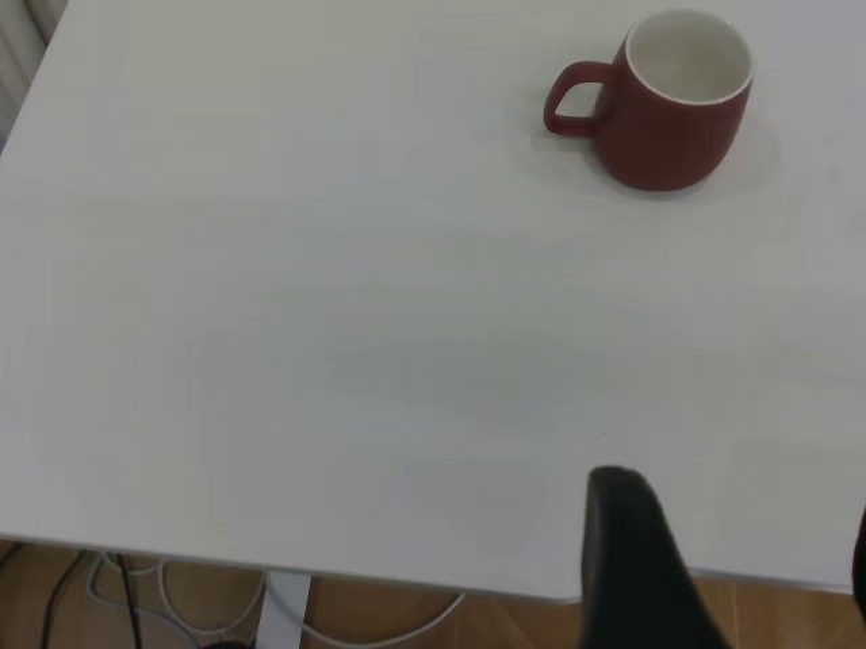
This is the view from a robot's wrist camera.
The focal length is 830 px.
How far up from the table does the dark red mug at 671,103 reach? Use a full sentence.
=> In this pose, the height of the dark red mug at 671,103 is 3.4 in.
